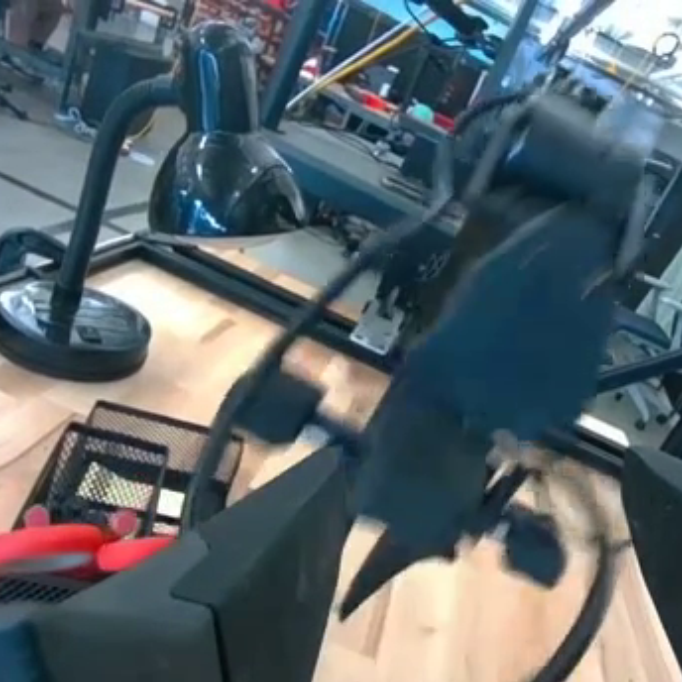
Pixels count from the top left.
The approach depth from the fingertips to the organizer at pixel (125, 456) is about 26 centimeters.
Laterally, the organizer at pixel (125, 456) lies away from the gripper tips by 20 centimeters to the left.
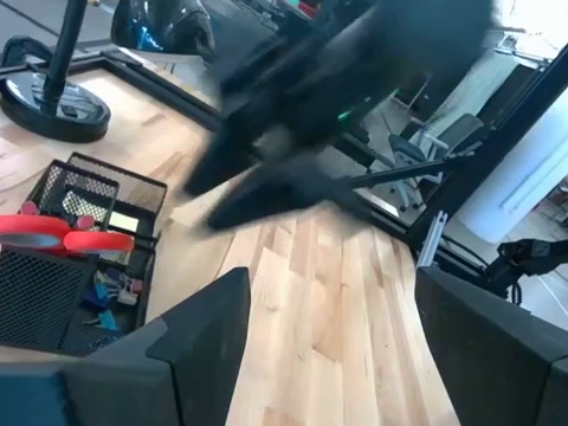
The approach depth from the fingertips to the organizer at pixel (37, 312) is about 13 centimeters.
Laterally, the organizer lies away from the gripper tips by 19 centimeters to the left.
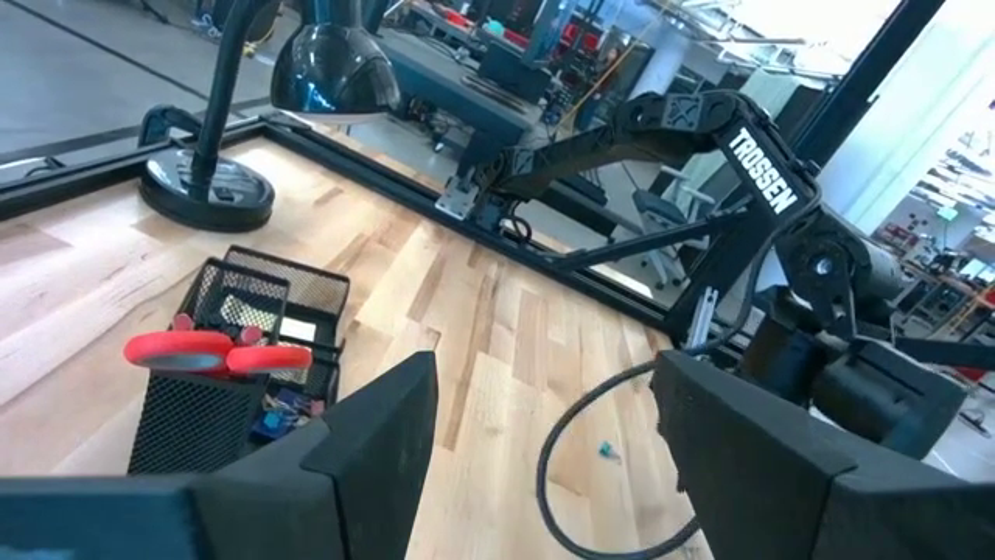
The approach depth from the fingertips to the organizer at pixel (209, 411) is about 13 centimeters.
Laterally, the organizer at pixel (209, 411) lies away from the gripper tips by 16 centimeters to the left.
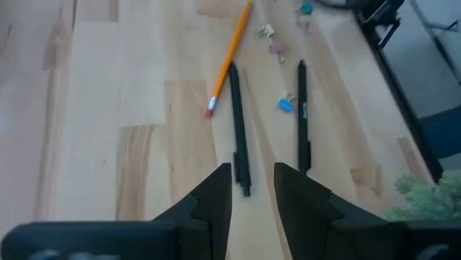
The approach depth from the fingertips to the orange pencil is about 22 centimeters.
